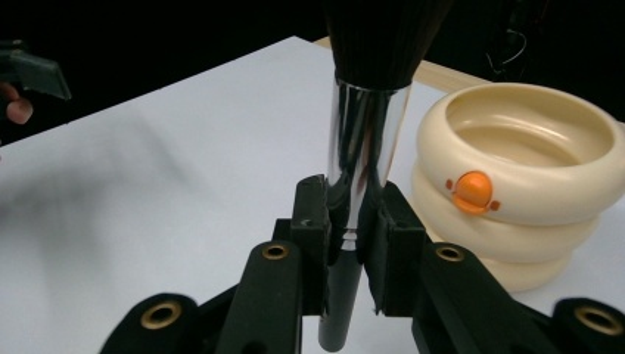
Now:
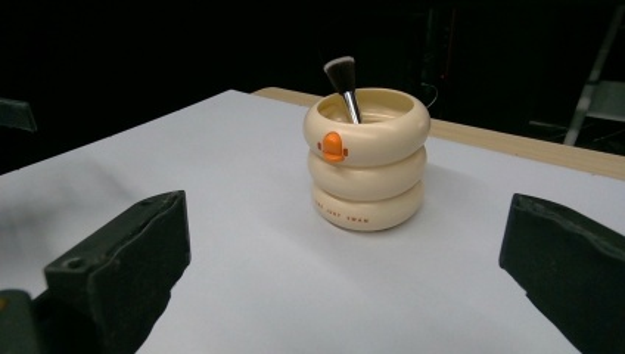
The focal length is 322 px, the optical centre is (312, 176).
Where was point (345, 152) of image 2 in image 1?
[494, 206]
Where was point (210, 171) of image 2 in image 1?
[271, 153]
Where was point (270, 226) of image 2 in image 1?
hidden
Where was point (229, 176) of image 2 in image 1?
[295, 163]
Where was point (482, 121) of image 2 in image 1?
[576, 83]
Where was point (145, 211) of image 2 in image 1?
on the gripper
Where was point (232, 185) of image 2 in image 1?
[298, 177]
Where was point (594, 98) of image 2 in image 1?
out of view
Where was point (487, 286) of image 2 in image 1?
out of view
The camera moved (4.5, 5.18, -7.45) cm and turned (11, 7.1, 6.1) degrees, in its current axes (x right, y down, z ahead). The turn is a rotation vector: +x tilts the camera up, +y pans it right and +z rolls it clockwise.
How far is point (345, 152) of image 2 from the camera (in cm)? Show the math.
Same point in image 1: (494, 206)
Lens distortion: small
Corrected for the turn = (494, 206) rotated by (-11, -7.1, -6.1) degrees = (454, 249)
Disparity in x = 454 - 345 = 109 px
Pixels from centre = 454 - 312 = 142 px
Depth = (focal length * move right - pixels from centre * move ahead) / disparity = (322 * 4.5 - 142 * (-7.45)) / 109 = (1449 - (-1057.9)) / 109 = 2506.9 / 109 = 23.0 cm
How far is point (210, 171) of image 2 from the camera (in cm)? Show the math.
Same point in image 1: (271, 153)
Lens distortion: small
Corrected for the turn = (271, 153) rotated by (-11, -7.1, -6.1) degrees = (230, 222)
Disparity in y = 222 - 171 = 51 px
Pixels from centre = 222 - 176 = 46 px
Depth = (focal length * move down - pixels from centre * move ahead) / disparity = (322 * 5.18 - 46 * (-7.45)) / 51 = (1667.96 - (-342.7)) / 51 = 2010.66 / 51 = 39.4 cm
